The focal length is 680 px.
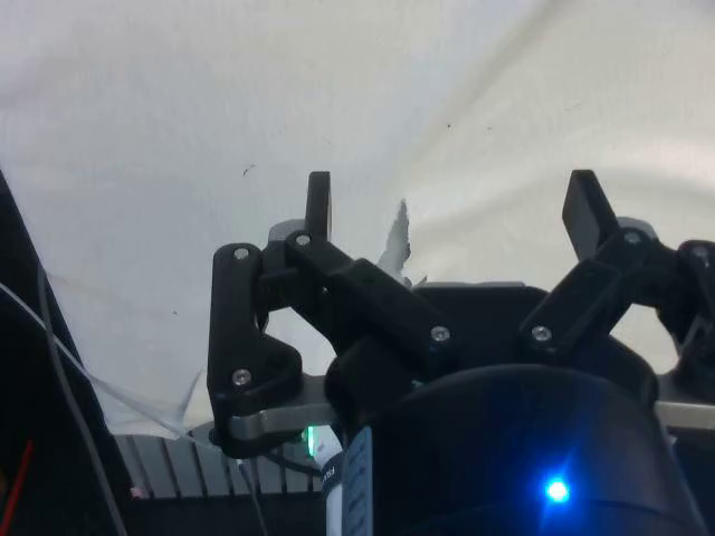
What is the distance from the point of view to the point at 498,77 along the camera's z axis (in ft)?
1.875

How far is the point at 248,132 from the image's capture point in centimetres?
60.1

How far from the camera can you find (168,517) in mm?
1098

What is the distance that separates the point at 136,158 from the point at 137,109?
0.164 ft

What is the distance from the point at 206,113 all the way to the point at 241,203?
3.91 inches

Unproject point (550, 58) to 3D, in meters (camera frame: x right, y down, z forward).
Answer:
(0.156, -0.182, 0.562)

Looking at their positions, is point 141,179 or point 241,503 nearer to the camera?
point 141,179

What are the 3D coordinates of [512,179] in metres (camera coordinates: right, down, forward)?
(0.145, -0.096, 0.646)

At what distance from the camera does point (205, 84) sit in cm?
56.8

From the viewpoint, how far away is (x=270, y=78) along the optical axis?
567mm

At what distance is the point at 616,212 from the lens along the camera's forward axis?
68.1cm

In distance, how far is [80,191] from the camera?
64.3 cm

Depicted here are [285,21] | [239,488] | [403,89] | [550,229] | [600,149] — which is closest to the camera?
[285,21]

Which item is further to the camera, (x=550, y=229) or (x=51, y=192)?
(x=550, y=229)

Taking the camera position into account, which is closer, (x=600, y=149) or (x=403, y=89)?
(x=403, y=89)

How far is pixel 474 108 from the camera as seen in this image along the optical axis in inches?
23.28

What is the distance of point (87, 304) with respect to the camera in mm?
748

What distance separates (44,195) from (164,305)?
6.76 inches

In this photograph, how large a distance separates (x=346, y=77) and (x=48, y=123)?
0.856 feet

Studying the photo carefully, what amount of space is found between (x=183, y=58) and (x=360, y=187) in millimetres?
193

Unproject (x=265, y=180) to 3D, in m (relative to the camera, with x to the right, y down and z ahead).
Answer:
(-0.089, -0.094, 0.638)

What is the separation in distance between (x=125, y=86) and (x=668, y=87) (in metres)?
0.458

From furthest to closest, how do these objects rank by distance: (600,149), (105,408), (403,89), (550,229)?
(105,408) → (550,229) → (600,149) → (403,89)
